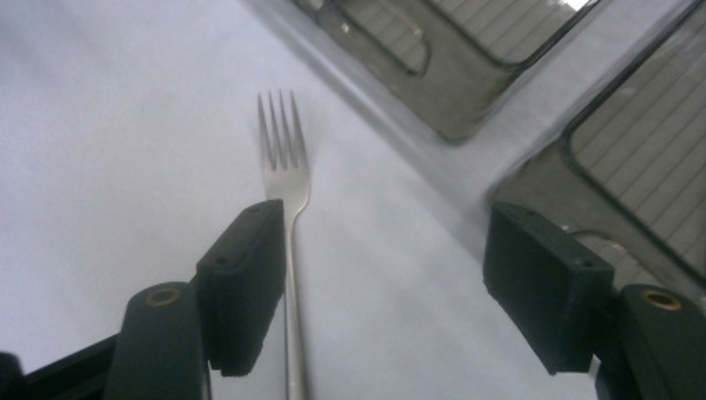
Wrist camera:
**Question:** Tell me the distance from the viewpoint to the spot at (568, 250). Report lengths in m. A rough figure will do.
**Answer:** roughly 0.07 meters

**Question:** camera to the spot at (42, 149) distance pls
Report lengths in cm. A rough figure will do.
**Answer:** roughly 20 centimeters

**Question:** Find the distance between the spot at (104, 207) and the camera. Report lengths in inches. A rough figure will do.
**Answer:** roughly 8 inches

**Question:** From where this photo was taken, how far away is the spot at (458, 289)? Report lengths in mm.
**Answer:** roughly 183 millimeters

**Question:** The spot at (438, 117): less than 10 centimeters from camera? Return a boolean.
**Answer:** false

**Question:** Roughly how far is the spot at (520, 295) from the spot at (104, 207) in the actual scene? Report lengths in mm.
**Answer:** roughly 204 millimeters

